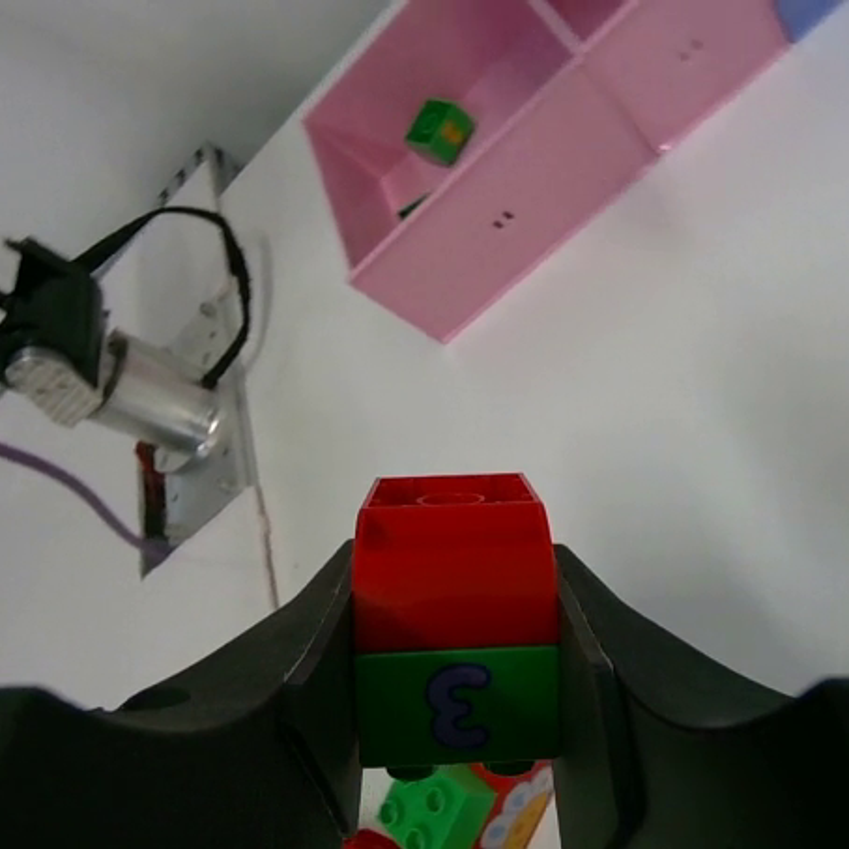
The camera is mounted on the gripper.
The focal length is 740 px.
Toward the green brick at x=438, y=814, the block at x=453, y=561 must move in the image in this vertical direction: down.
Vertical direction in the photo, the small green lego at x=442, y=129 to the block at x=453, y=561: down.
Against the block at x=453, y=561, in depth from the camera, the small green lego at x=442, y=129 is farther.
